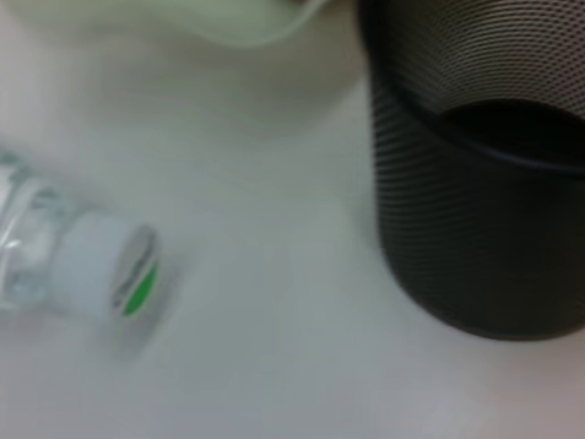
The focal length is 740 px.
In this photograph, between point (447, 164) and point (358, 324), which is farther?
point (358, 324)

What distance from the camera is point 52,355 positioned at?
0.769ft

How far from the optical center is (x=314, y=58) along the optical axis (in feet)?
0.90

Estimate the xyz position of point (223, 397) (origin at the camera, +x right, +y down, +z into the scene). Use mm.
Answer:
(-21, 54, 222)

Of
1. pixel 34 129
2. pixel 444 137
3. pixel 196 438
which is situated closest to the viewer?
pixel 444 137

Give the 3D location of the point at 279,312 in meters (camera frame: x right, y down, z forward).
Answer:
(-0.004, 0.029, 0.232)

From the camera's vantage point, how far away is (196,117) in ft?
0.88

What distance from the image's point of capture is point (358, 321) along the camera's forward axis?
227 millimetres

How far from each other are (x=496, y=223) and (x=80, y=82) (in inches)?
7.20

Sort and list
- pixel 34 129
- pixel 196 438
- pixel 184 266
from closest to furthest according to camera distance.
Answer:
pixel 196 438 < pixel 184 266 < pixel 34 129

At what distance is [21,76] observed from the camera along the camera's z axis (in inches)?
11.28

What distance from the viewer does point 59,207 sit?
21.5cm

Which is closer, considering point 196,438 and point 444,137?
point 444,137

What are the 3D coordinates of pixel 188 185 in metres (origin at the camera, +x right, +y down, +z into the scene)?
(-0.036, -0.012, 0.256)

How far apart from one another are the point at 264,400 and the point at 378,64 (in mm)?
115

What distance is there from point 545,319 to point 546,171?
82 mm

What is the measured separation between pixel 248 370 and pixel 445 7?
0.387ft

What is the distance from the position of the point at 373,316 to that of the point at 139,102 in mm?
119

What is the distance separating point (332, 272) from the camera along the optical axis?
0.23 metres

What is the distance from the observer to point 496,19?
0.21m

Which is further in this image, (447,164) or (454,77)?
(454,77)

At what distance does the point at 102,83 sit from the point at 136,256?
0.10m

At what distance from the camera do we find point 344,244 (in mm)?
239
